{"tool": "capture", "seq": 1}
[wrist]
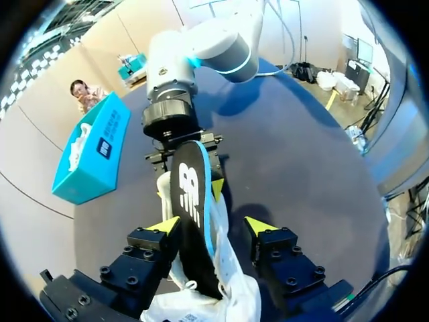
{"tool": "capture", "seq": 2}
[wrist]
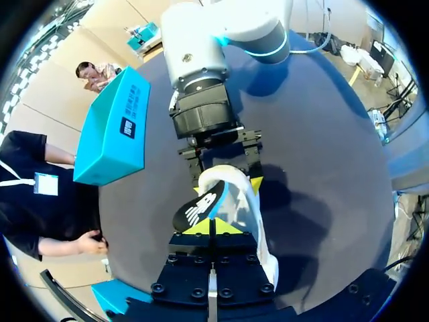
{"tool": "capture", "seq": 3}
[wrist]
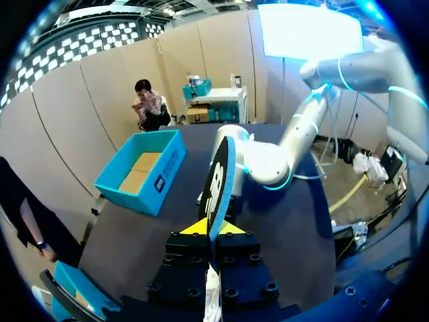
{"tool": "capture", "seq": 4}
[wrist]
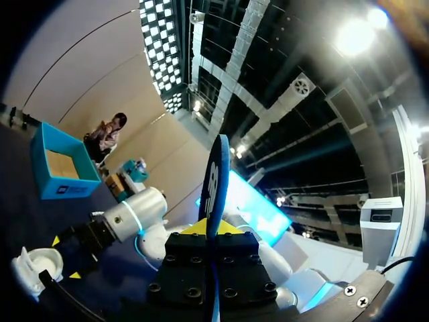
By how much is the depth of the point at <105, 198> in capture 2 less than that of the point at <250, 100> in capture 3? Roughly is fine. 57 inches.
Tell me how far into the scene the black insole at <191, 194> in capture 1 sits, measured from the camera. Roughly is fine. 5 inches.
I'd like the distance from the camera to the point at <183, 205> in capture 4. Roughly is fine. 82 inches.
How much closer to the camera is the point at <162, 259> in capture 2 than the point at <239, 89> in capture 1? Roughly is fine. 4 inches.
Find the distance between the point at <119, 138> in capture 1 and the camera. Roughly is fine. 16 inches.
